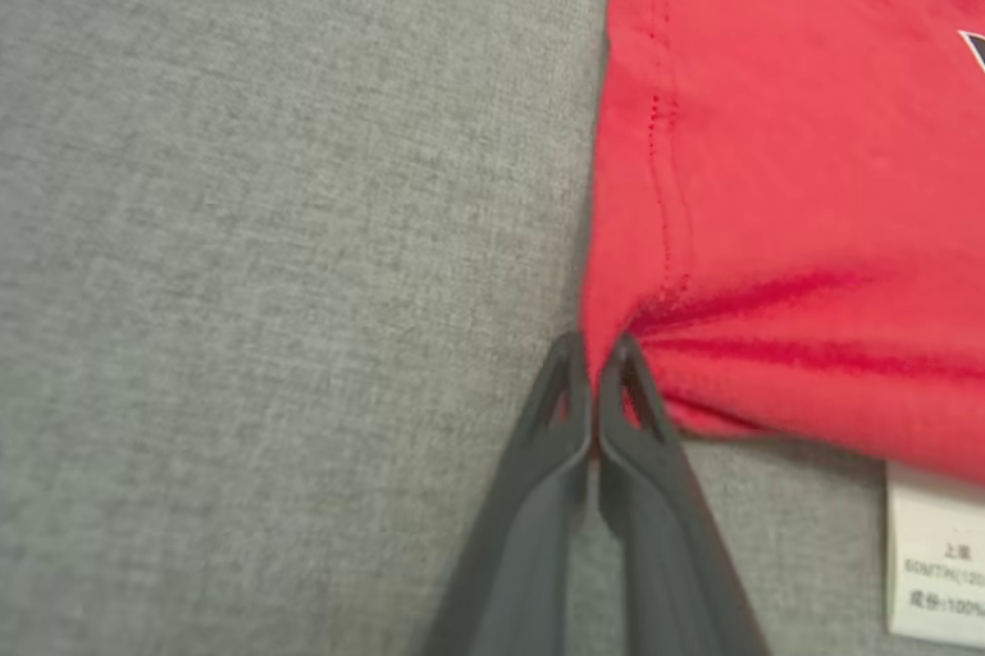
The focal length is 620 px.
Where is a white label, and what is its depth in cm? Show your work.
Pixel: (952, 520)
Endpoints: (952, 644), (955, 480)
Span in the image = √((955 − 952)² + (644 − 480)²) = 164 px
True span ≈ 2.9 cm
Distance = focal length × true span / span in the image = 620 × 2.9 / 164 = 11.0 cm
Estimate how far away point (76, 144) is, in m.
0.102
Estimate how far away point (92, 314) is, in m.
0.090
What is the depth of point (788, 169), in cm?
15.1
